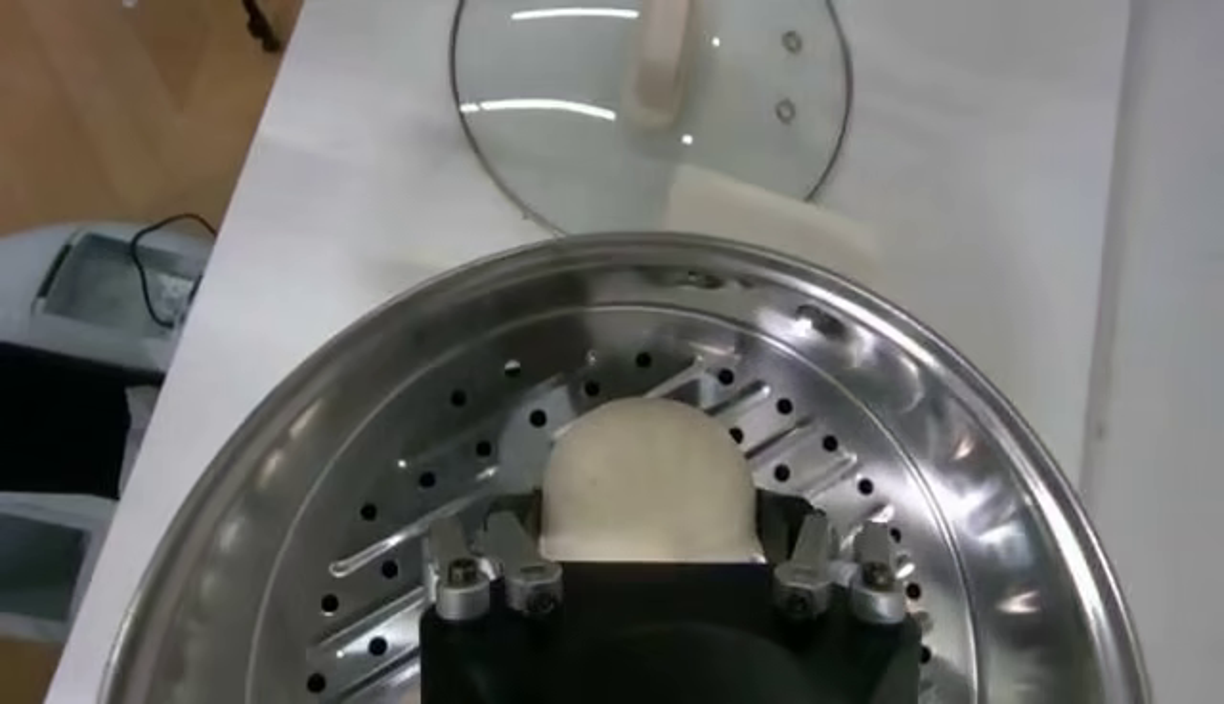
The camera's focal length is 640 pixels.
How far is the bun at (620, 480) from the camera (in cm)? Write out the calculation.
Real size ≈ 7.7 cm
Opposite edges: (544, 480), (752, 480)
Size in pixels = 752 − 544 = 208 px
Depth = focal length × real size ÷ size in pixels = 640 × 7.7 ÷ 208 = 23.7 cm
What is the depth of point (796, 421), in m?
0.256
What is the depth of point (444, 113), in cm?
42.9
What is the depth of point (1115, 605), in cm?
19.0
